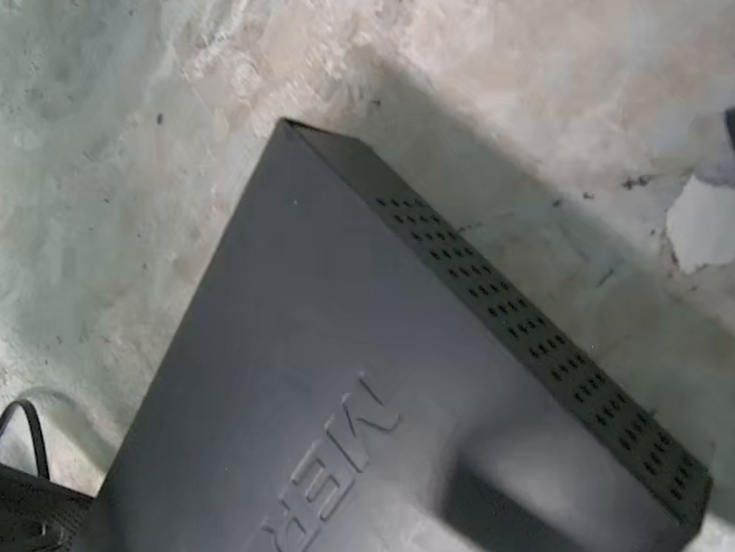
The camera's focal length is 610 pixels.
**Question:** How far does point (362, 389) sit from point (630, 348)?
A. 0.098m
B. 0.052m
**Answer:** B.

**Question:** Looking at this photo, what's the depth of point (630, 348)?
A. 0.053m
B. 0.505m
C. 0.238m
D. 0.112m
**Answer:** D.

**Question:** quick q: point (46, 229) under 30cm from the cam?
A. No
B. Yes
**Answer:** B.

